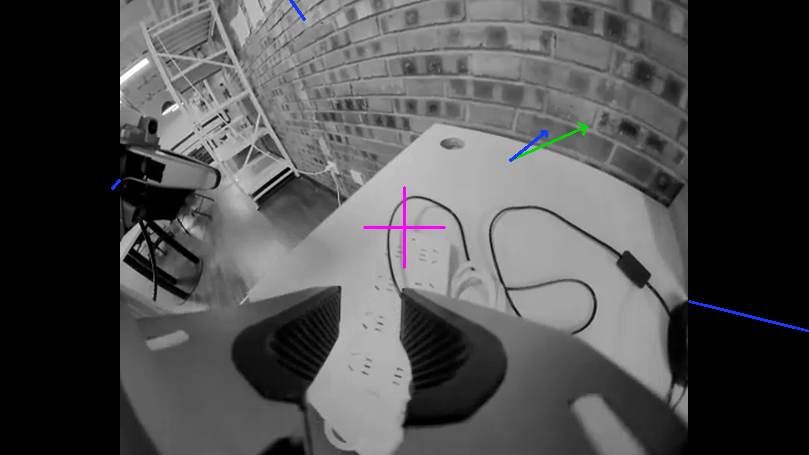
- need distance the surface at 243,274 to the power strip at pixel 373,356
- 1593 millimeters.
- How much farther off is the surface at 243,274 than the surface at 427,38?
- 829 millimeters.
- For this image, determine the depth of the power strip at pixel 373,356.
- 181 millimeters.
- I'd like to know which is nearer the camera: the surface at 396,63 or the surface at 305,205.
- The surface at 396,63.
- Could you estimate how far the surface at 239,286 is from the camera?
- 1062 millimeters.
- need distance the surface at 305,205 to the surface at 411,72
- 1456 millimeters.
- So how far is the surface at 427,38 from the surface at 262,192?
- 2019 millimeters.
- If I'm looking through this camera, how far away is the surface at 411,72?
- 385 millimeters.
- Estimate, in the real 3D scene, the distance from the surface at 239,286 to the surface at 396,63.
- 1730 millimeters.
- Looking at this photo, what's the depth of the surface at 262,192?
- 1540 millimeters.
